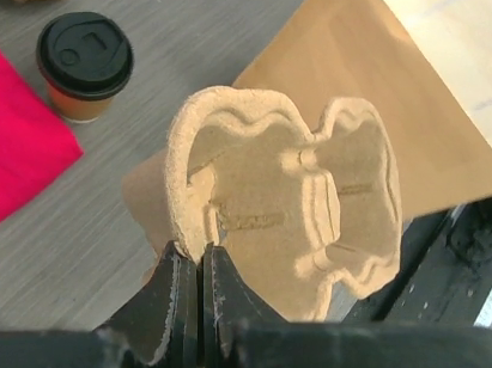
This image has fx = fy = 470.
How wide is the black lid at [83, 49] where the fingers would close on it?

0.086 m

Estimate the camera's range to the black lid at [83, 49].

0.424 m

